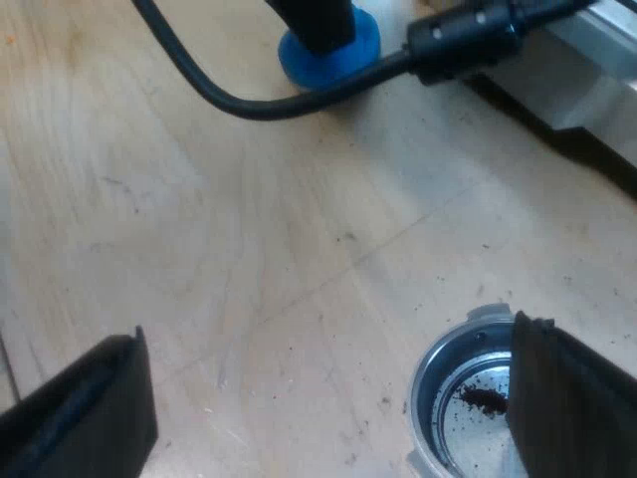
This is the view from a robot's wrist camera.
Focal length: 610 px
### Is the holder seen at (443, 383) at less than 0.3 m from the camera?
Yep

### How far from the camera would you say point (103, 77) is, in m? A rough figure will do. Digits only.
0.34

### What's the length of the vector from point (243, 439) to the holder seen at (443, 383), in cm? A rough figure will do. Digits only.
7

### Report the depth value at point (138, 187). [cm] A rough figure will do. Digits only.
29

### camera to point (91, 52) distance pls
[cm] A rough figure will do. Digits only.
35

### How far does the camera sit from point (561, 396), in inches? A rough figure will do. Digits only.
4

